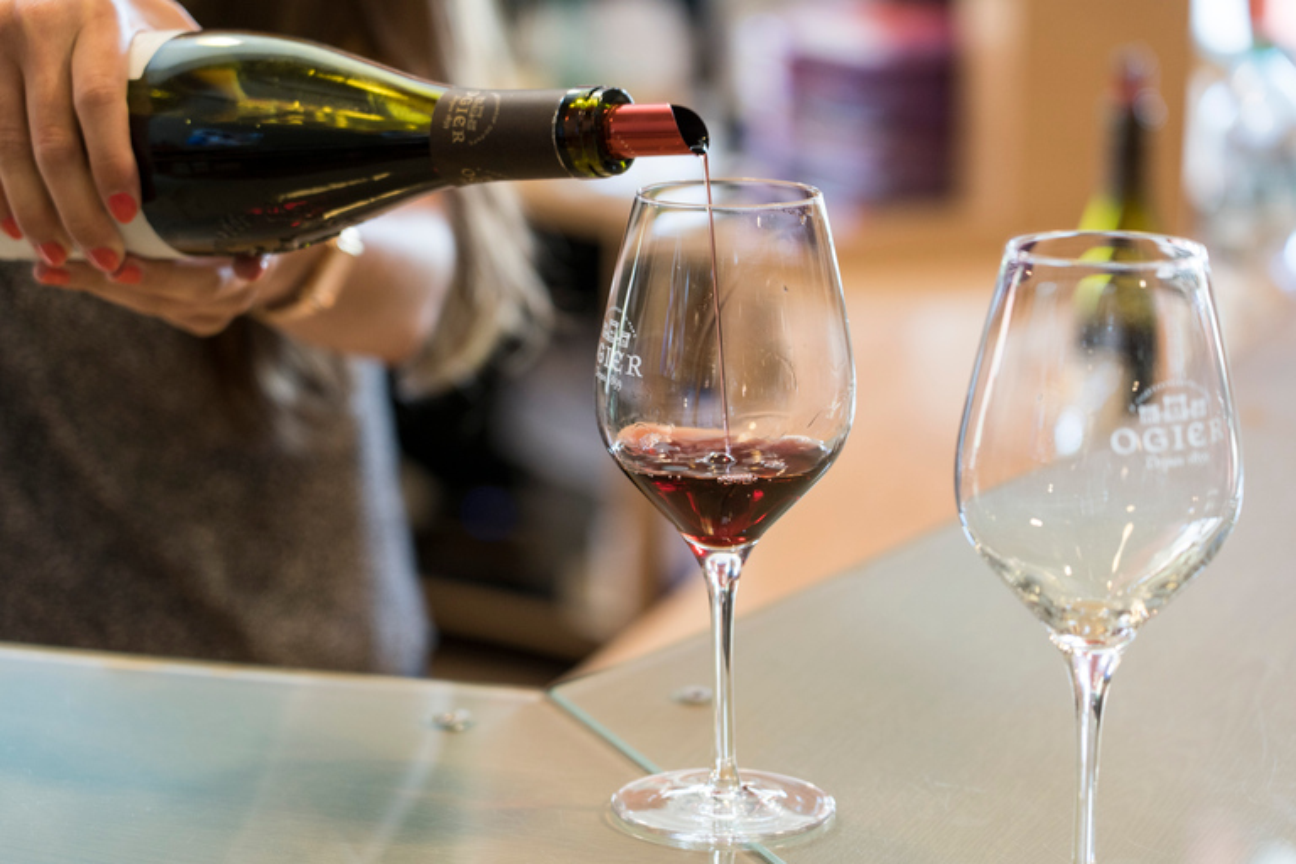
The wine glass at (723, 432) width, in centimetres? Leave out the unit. 8.2
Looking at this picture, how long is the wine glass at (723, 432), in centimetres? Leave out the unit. 22.6
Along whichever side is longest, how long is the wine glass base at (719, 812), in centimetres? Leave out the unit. 7.5
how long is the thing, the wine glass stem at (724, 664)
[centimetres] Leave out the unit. 8.3
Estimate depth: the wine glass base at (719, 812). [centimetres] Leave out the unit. 69.9
